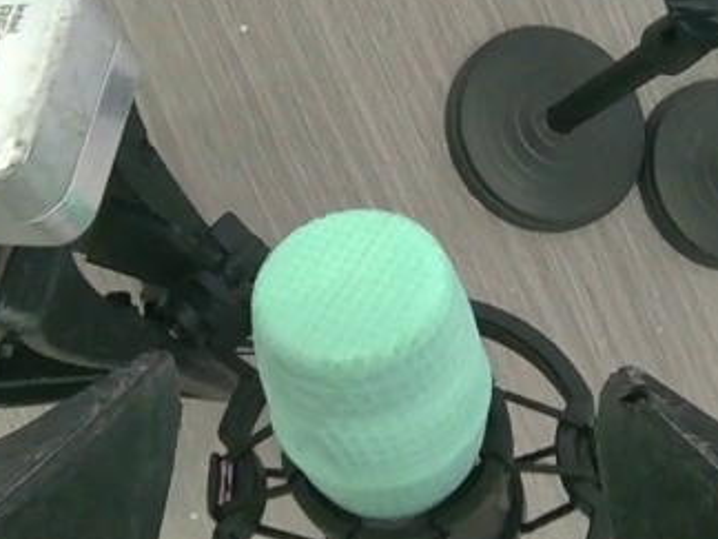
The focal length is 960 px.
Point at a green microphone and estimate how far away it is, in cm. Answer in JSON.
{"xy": [371, 362], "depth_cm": 15.6}
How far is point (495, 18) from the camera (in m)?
0.52
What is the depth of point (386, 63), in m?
0.50
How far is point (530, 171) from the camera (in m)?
0.50
